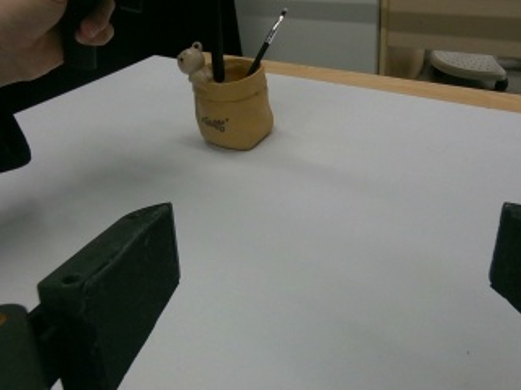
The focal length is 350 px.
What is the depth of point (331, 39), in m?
1.54
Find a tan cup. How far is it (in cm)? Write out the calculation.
Position in the image: (235, 117)
Edges: (196, 112), (267, 98)
Apparent size = √((267 − 196)² + (112 − 98)²) = 72 px
True size ≈ 7.5 cm
Distance from the camera = focal length × true size / apparent size = 350 × 7.5 / 72 = 36.5 cm
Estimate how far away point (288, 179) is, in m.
0.34
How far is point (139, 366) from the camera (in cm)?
20.6
